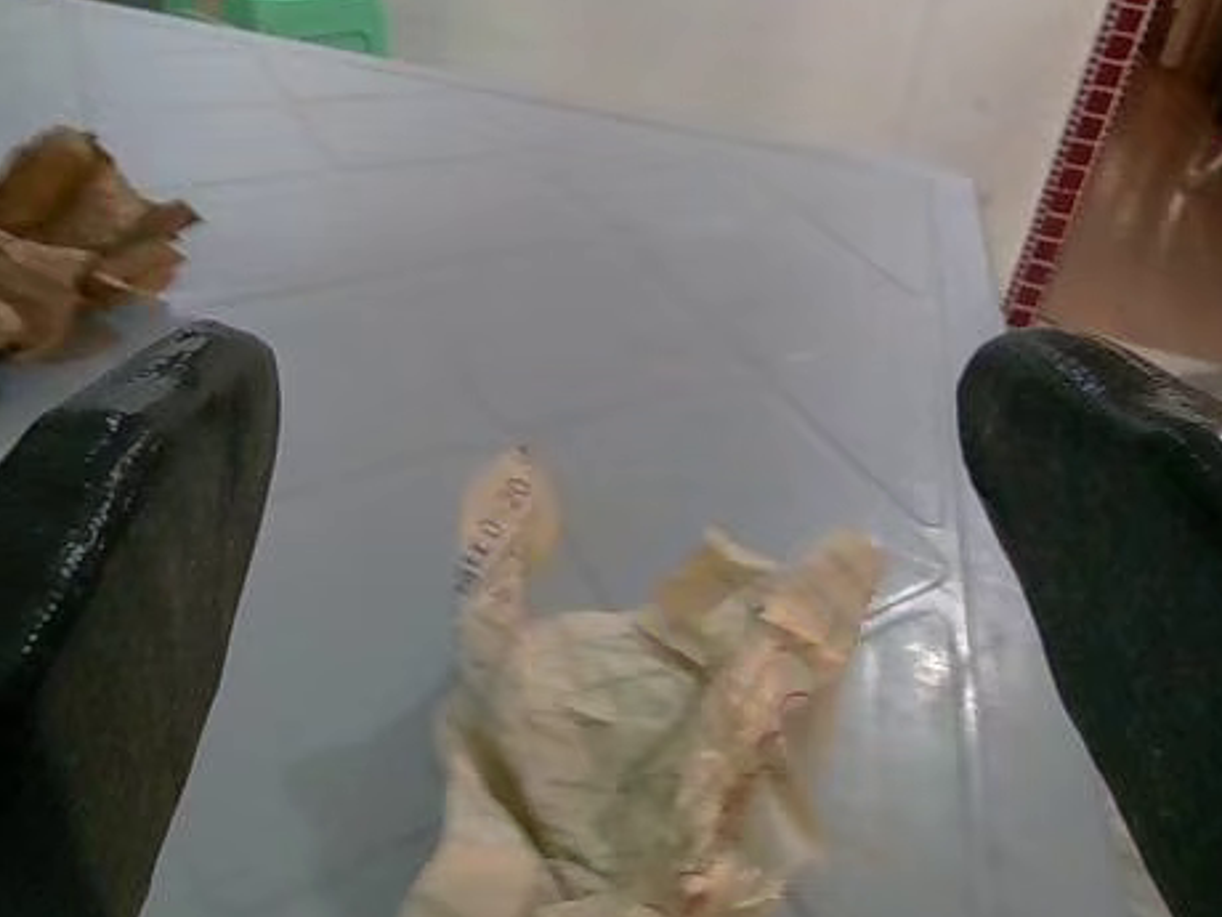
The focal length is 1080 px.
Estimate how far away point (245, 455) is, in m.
0.091
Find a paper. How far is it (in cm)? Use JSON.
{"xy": [628, 750], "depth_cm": 22.2}
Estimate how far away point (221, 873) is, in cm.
19.3
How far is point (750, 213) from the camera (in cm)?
54.0
